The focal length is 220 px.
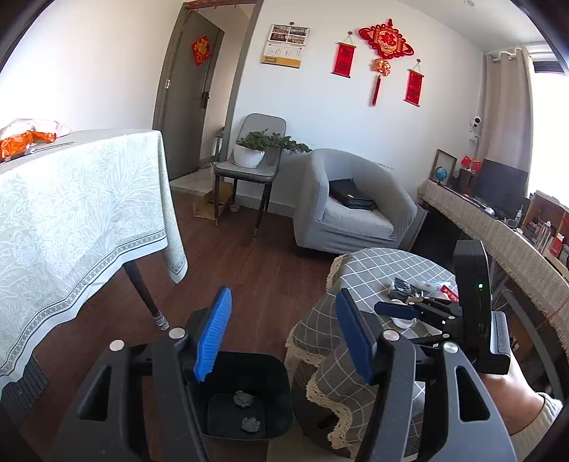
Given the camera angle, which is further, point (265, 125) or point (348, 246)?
point (265, 125)

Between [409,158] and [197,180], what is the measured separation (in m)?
2.221

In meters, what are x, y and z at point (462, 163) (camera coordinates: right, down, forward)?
(1.633, -0.628, 1.450)

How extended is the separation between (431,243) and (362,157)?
0.930 m

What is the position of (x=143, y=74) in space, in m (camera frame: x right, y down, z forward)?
(-1.240, -1.399, 1.255)

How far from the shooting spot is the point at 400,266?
0.497m

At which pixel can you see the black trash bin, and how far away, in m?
(274, 377), 0.478 m

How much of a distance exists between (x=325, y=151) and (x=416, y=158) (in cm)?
82.5

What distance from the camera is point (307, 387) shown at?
0.319m

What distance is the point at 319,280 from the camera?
1.218 metres

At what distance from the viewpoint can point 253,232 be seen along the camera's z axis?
1558 mm

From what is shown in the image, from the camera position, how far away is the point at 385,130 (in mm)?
1502

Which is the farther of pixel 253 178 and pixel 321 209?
pixel 253 178

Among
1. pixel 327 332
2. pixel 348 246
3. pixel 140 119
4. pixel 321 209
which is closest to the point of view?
pixel 327 332

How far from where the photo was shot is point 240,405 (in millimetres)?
505

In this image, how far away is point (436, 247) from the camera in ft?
5.075

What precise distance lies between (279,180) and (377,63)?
1.330 meters

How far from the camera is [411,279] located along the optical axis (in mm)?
452
